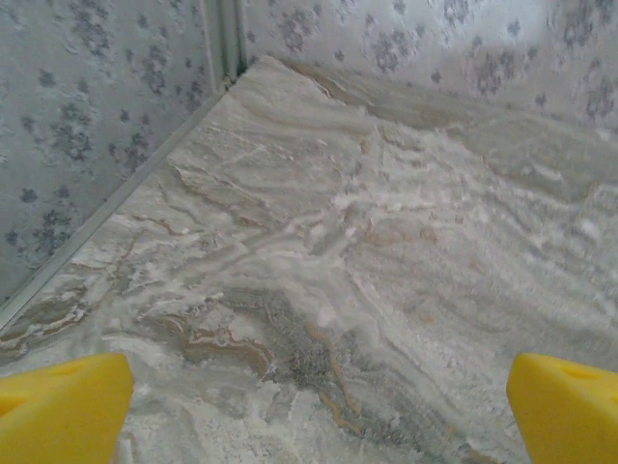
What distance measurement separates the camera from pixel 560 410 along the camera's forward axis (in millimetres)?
74

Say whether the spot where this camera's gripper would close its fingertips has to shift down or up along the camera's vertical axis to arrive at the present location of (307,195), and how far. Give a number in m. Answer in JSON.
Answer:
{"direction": "up", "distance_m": 0.066}

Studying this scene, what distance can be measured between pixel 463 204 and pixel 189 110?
1.053 ft

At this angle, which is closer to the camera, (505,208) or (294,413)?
(294,413)

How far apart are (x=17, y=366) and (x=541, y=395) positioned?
26.0 cm

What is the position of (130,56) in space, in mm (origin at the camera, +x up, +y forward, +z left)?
(156, 333, 162)

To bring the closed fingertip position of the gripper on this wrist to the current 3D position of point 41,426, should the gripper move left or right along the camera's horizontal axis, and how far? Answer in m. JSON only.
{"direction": "left", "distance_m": 0.049}

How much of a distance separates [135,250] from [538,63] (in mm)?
423

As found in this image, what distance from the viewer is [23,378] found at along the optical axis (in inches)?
2.96

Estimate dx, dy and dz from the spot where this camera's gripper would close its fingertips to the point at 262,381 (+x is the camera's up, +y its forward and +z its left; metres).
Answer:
(-0.051, 0.125, 0.031)

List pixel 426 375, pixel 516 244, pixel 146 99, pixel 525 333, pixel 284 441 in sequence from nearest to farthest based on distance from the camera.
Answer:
pixel 284 441 → pixel 426 375 → pixel 525 333 → pixel 516 244 → pixel 146 99

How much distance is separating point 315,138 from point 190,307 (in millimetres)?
203

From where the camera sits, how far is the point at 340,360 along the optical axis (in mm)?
229

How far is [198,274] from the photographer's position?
0.262 m

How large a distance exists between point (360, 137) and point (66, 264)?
271 mm

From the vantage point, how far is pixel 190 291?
0.253 meters

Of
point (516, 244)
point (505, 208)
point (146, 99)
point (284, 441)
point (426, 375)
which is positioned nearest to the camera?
point (284, 441)

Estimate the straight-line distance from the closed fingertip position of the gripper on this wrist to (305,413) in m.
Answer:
0.132

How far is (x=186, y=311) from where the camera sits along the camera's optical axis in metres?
0.244

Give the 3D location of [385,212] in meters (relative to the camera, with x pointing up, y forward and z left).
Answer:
(0.017, 0.310, -0.059)

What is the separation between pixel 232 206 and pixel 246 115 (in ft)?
0.419

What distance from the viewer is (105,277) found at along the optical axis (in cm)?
25.6

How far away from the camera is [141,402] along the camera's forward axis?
207mm

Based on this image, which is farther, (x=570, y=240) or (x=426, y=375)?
(x=570, y=240)

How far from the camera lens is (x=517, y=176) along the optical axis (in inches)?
13.72

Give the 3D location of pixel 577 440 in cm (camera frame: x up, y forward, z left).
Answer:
(-3.9, 7.0, -4.9)

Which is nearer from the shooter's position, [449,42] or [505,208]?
[505,208]
